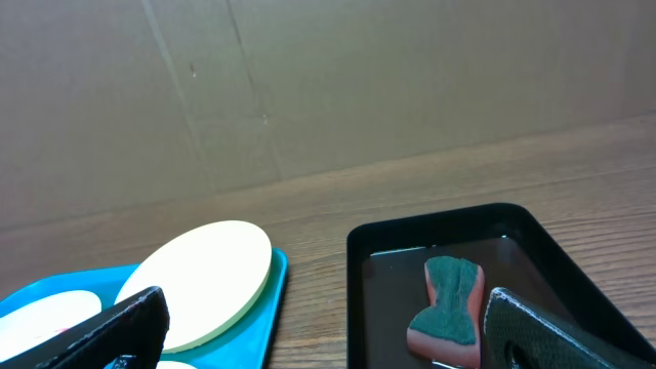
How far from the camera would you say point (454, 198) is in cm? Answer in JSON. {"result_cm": 46.1}
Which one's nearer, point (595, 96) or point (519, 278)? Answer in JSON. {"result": "point (519, 278)"}
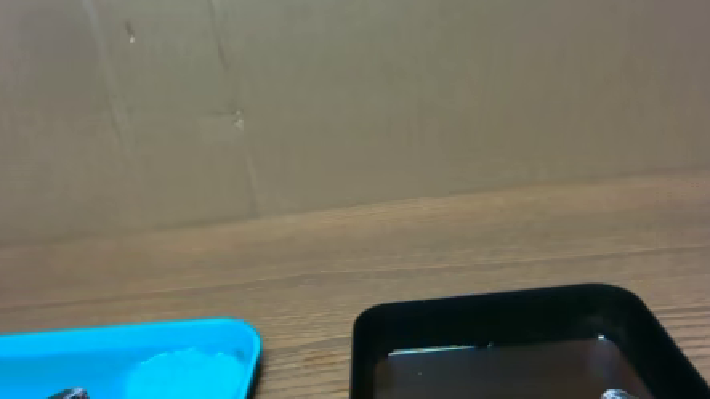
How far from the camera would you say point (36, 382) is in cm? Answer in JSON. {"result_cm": 39.7}
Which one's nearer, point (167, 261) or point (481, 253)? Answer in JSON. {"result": "point (481, 253)"}
